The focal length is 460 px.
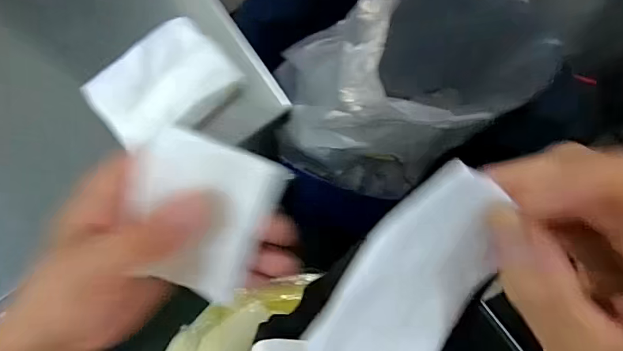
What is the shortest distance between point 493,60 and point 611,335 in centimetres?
77.5

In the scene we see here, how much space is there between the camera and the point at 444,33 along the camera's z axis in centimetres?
90.8

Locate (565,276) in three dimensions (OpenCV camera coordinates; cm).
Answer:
(8.9, 3.6, 17.0)

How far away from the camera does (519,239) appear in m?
0.174

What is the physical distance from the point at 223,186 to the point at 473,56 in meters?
0.779

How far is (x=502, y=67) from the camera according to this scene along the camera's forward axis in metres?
0.860

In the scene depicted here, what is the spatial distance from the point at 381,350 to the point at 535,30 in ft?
2.494

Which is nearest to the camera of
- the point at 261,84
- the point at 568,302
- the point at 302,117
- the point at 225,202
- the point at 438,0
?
the point at 568,302

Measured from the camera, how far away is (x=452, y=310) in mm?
209

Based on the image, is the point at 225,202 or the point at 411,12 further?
the point at 411,12

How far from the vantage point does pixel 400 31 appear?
94.9 centimetres

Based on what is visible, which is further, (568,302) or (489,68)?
(489,68)

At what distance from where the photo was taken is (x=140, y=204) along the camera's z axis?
234mm

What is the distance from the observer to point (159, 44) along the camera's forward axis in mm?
346

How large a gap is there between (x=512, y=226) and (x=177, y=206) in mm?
154

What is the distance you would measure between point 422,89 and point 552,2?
0.874 ft

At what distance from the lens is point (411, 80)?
38.28 inches

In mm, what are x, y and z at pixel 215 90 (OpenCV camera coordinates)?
(-73, -64, 343)

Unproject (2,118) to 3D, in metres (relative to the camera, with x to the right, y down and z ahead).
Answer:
(-0.428, -0.079, 0.602)

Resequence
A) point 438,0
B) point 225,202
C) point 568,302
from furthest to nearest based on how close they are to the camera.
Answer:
point 438,0, point 225,202, point 568,302

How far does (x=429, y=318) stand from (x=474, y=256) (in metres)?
0.034

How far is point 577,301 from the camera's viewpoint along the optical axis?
0.565ft
